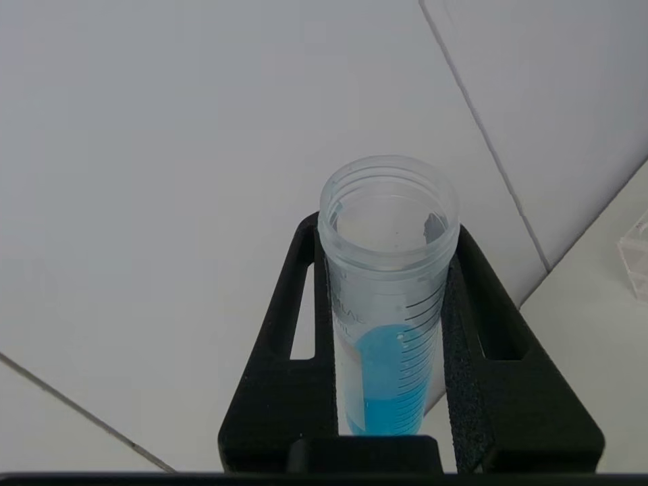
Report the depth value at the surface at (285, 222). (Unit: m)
Approx. 0.342 m.
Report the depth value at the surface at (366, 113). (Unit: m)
Approx. 0.346 m.
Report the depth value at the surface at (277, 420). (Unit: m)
Approx. 0.068 m.
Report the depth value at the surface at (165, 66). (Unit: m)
Approx. 0.282 m.
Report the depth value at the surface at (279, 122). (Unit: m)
Approx. 0.321 m.
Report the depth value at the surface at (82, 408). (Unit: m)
Approx. 0.312 m.
